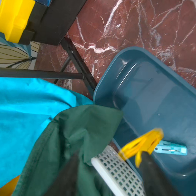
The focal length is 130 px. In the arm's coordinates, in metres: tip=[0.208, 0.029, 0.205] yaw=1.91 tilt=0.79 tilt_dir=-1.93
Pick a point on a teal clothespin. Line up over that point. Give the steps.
Teal clothespin: at (170, 148)
Spot straight below the gripper: (170, 115)
Gap right in the picture ~ 0.004 m
Gap up in the picture ~ -0.054 m
Picture right, in the arm's axes = (cos(yaw), sin(yaw)) = (cos(1.91), sin(1.91)) = (-0.333, 0.943)
Picture up, in the arm's axes = (-sin(yaw), cos(yaw)) = (-0.943, -0.333)
Move = gap right * picture right + gap up * picture up = 0.004 * (-0.333, 0.943) + (-0.054) * (-0.943, -0.333) = (0.050, 0.022) m
Goal = tip + move = (0.208, 0.029) + (0.050, 0.022) = (0.258, 0.051) m
Length of the move = sqrt(0.050**2 + 0.022**2) = 0.055 m
Lined up already (within 0.02 m)? 0.055 >= 0.02, so no
